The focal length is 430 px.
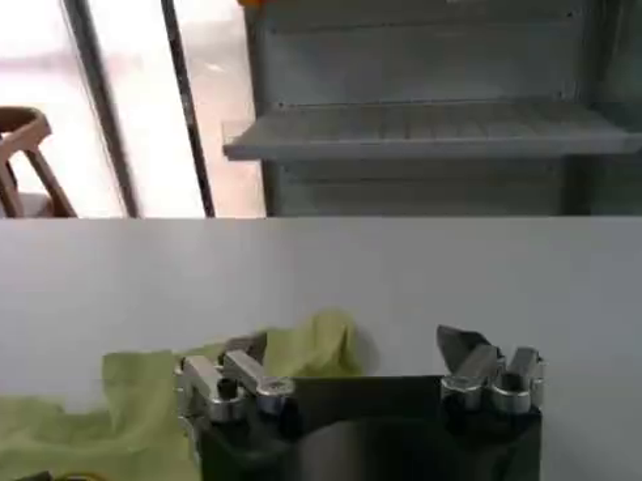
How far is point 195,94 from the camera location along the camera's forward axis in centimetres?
154.8

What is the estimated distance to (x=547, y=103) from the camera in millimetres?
1124

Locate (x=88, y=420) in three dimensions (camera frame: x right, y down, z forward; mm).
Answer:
(-124, 96, 234)

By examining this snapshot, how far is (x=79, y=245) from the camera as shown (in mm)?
438

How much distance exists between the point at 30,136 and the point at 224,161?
0.588m

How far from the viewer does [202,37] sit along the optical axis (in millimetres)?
1454

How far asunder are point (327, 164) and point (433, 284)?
1054 mm

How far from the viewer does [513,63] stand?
3.784 ft

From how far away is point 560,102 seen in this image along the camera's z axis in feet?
3.720

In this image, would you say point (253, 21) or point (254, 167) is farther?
point (254, 167)

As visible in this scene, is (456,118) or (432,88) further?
(432,88)

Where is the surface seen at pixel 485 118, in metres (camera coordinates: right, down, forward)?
(0.402, -0.297, 1.037)

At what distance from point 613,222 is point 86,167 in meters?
1.932

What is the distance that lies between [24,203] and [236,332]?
164.1 centimetres

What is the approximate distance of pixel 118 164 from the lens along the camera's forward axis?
177.1 cm

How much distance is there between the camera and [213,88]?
151.2 centimetres

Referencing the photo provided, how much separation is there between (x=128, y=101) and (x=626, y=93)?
1594mm

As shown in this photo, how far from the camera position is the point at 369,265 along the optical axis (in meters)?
0.354

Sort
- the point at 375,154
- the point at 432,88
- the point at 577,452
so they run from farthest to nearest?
the point at 432,88
the point at 375,154
the point at 577,452

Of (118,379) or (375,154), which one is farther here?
(375,154)

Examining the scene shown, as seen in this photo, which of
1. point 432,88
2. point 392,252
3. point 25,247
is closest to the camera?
point 392,252

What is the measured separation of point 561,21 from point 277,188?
3.008ft

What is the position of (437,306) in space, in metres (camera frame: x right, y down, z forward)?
(0.082, 0.046, 0.298)
